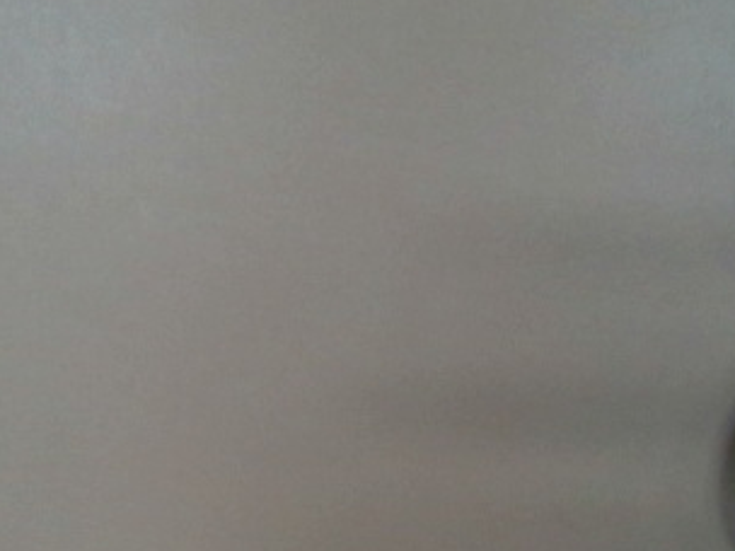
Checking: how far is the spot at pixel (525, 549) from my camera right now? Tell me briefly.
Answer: I'd say 601 mm.
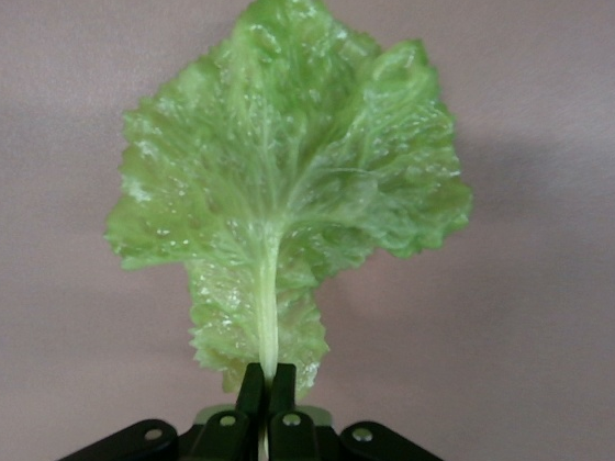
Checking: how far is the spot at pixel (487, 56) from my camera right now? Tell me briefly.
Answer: I'd say 182 mm.
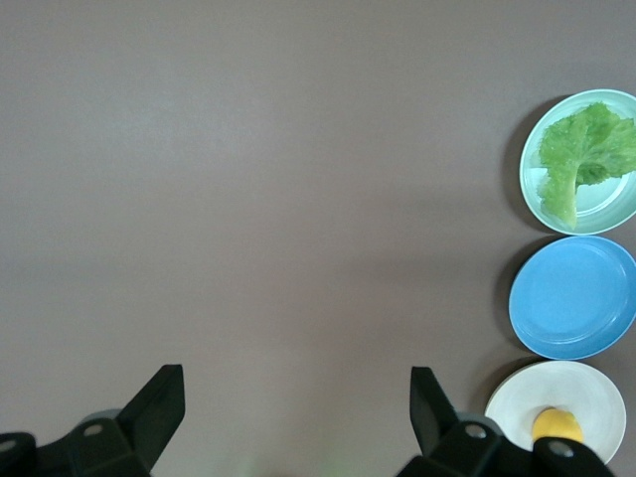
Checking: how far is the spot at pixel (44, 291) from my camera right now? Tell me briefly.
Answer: I'd say 589 mm.
